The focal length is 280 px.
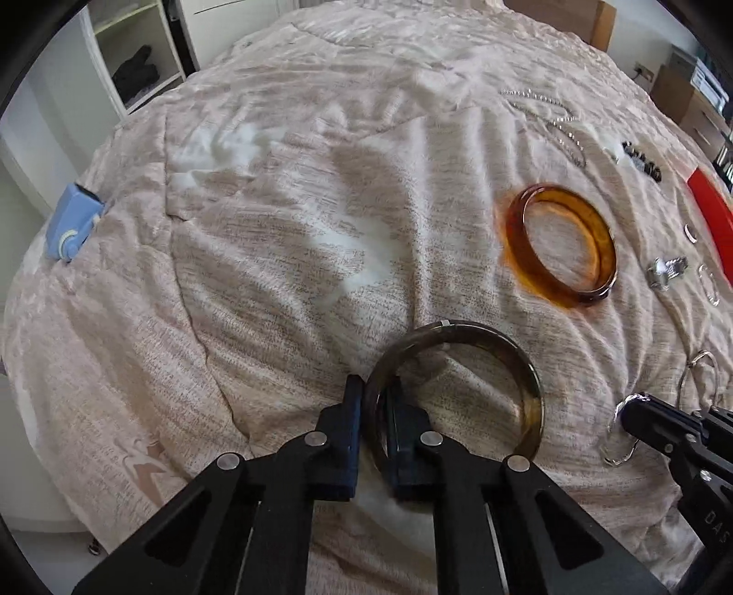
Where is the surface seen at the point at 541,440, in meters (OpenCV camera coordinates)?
(0.069, 0.053, 0.091)

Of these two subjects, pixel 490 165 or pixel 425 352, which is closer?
pixel 425 352

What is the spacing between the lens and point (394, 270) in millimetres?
116

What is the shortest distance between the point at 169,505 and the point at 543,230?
18.9cm

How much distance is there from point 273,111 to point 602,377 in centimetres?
27.0

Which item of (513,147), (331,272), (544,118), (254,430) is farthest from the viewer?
(544,118)

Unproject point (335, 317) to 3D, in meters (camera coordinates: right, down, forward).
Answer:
(-0.015, 0.002, 0.109)

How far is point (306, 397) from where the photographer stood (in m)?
0.10

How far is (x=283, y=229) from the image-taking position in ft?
0.41

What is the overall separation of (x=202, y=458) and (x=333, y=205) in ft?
0.41

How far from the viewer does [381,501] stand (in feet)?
0.28

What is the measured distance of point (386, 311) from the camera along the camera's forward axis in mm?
110

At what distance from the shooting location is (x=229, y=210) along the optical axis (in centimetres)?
13.3

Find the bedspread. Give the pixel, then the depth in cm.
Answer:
(275, 229), 12.5 cm

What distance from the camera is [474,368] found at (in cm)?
10.4

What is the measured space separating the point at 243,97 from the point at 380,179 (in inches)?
7.30

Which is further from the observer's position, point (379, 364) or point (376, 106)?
point (376, 106)

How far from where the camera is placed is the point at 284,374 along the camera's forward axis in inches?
4.01

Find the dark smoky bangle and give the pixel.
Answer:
(458, 394)
